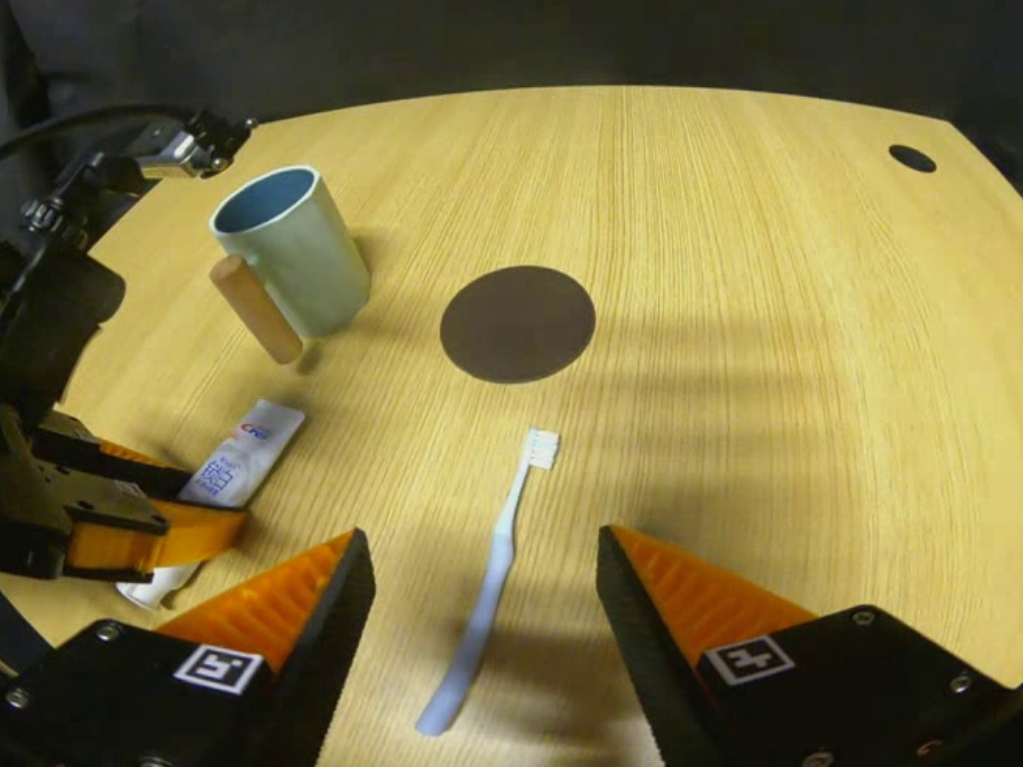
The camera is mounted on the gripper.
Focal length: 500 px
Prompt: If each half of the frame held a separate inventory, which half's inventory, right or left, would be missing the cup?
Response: Right.

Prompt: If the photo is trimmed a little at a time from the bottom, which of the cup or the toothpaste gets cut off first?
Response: The toothpaste.

